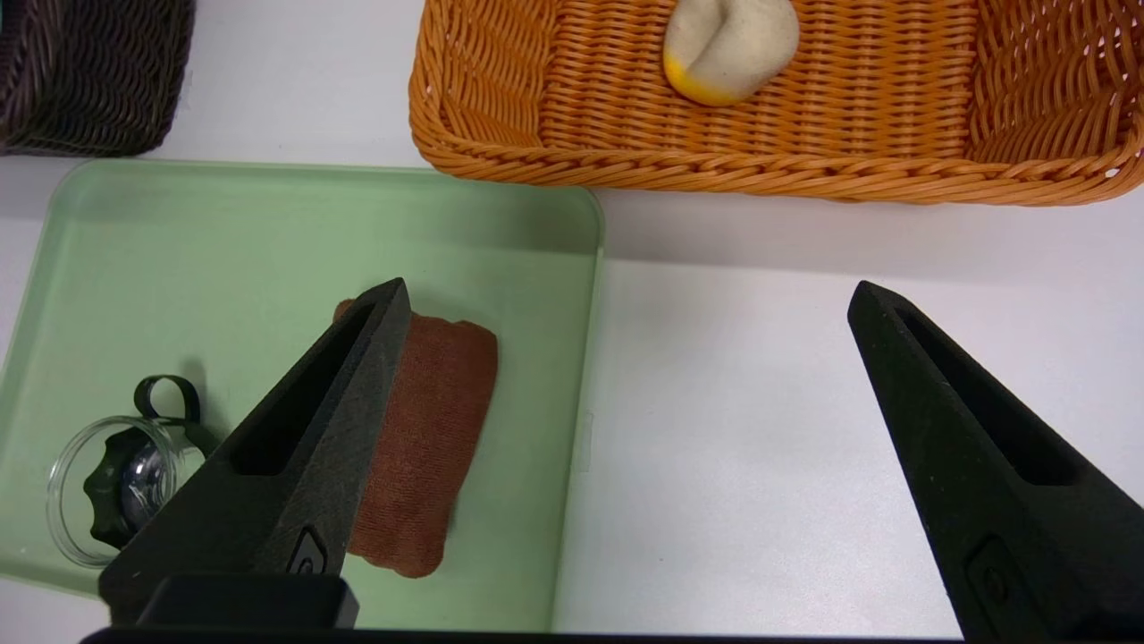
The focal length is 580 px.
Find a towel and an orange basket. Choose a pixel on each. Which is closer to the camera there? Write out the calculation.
Towel: at (430, 430), depth ≈ 26.4 cm
Orange basket: at (715, 165), depth ≈ 22.5 cm
Compare the depths: 22.5 < 26.4
Closer: orange basket
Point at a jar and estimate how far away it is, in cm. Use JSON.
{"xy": [115, 487], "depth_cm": 32.4}
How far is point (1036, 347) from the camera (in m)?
0.28
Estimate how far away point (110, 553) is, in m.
0.31
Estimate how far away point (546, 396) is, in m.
0.31
